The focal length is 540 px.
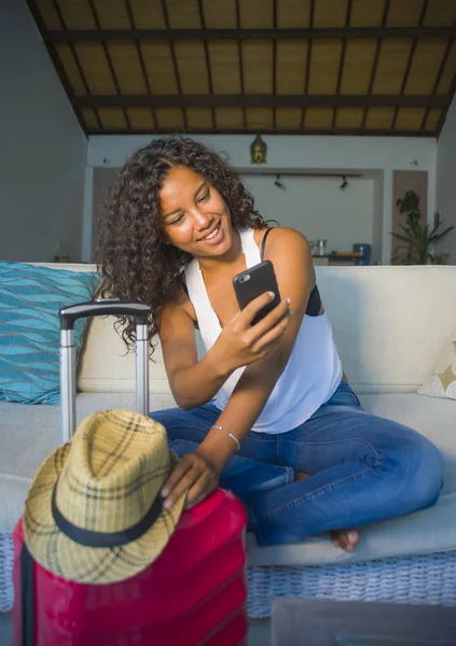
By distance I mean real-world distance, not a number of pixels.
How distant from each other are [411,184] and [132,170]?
6486mm

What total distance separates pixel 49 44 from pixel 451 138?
4.52 meters

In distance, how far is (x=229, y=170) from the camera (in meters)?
1.24

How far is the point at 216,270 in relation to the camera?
48.6 inches

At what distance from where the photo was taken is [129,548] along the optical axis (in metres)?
0.59

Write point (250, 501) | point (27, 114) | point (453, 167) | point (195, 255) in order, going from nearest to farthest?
point (250, 501) → point (195, 255) → point (27, 114) → point (453, 167)

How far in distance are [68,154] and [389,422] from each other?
6.01m

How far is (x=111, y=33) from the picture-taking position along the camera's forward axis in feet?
17.5

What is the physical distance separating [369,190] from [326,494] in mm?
7195

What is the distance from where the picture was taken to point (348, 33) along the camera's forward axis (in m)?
5.30

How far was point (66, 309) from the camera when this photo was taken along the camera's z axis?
28.3 inches

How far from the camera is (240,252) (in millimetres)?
1220

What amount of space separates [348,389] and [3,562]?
0.83 m

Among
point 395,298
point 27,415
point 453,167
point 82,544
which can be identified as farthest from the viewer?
point 453,167

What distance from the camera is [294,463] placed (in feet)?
3.62

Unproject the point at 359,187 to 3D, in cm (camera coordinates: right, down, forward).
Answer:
(184, -189, 755)

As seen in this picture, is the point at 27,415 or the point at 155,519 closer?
the point at 155,519

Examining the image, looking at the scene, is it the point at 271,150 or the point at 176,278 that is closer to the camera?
the point at 176,278

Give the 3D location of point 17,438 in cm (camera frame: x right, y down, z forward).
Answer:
(-49, 27, 125)

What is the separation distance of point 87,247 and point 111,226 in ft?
19.7

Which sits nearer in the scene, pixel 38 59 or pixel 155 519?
pixel 155 519

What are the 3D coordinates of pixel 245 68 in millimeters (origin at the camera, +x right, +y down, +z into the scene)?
(186, -2756, 5840)

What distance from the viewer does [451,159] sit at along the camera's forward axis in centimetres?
622
